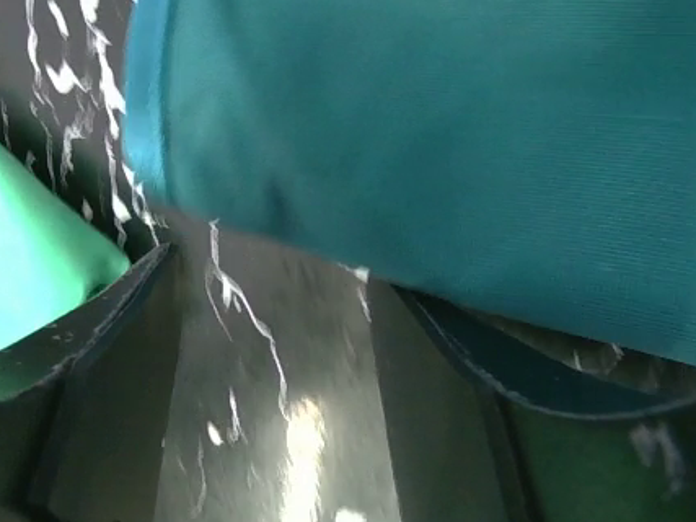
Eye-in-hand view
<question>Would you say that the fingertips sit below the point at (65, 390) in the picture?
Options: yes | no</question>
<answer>no</answer>
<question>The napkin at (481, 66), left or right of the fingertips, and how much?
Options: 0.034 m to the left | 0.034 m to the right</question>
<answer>0.034 m to the right</answer>
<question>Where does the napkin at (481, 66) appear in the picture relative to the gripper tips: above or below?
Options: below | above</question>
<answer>above</answer>
